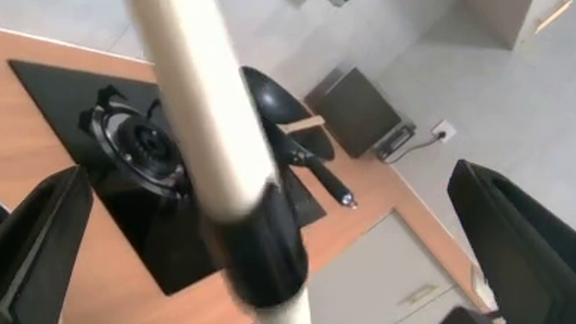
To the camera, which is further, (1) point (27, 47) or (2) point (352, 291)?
(2) point (352, 291)

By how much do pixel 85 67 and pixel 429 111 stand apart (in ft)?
4.947

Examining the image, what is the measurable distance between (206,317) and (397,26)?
1446 mm

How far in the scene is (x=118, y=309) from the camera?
523mm

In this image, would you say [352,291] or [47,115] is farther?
[352,291]

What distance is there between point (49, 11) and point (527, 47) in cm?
175.6

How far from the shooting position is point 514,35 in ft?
5.865

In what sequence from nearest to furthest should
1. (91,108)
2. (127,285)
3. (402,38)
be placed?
(127,285), (91,108), (402,38)

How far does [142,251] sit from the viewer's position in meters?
0.607

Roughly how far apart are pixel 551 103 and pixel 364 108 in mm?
720

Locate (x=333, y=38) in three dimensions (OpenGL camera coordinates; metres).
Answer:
(0.131, 0.374, -1.530)

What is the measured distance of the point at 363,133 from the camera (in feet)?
5.612

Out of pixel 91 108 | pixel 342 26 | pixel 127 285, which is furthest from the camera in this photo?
pixel 342 26

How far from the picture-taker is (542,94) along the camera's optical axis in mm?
1900

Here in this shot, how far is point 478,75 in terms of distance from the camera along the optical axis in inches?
77.04

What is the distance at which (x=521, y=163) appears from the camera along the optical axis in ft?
6.486

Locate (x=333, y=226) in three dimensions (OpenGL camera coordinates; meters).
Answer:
(0.106, -0.157, -1.193)

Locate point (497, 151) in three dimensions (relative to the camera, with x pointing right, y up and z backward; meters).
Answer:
(0.819, 0.037, -2.013)

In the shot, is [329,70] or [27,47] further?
[329,70]

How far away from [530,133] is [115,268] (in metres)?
1.796

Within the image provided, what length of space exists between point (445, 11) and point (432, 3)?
20.5cm

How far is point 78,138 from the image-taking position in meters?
0.656

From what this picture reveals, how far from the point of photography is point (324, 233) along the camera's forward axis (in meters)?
1.120
